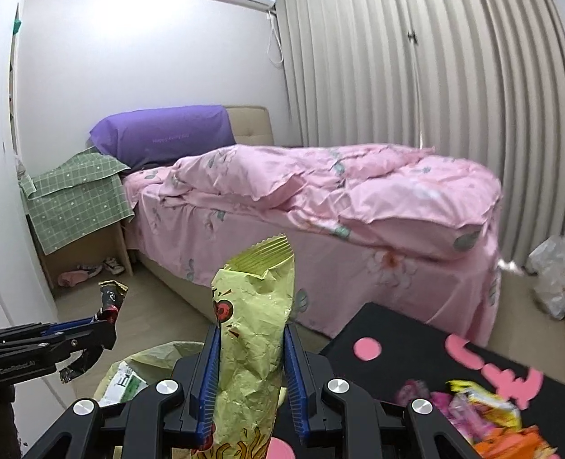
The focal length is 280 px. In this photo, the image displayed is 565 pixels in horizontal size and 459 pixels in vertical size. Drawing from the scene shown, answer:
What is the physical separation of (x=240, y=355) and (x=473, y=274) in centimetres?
48.2

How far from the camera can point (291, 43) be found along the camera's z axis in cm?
244.7

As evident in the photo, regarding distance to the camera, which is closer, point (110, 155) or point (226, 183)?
point (226, 183)

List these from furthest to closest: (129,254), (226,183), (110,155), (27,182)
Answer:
(129,254) → (110,155) → (27,182) → (226,183)

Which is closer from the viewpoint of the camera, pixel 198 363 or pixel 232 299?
pixel 198 363

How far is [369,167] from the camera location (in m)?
0.916

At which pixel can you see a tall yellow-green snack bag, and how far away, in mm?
(246, 368), 101 mm

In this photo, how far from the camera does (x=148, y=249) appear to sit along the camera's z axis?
1447 mm

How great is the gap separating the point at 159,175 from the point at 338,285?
1290 millimetres

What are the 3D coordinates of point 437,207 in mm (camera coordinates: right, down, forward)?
(258, -43, 414)

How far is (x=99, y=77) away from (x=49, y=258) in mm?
1355

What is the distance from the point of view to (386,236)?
49.0 centimetres

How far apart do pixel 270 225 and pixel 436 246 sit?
1.343 feet

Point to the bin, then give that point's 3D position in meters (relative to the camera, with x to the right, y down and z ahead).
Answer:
(143, 362), at (-0.203, 0.193, 0.339)

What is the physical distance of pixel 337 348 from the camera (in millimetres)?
355

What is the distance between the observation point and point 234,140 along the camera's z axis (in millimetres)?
2244

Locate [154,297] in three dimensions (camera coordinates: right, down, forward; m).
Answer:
(-0.705, 0.364, 1.392)

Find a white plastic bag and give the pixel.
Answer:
(549, 268)

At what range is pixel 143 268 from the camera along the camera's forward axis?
1.704m

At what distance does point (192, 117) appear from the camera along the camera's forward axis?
6.527 ft
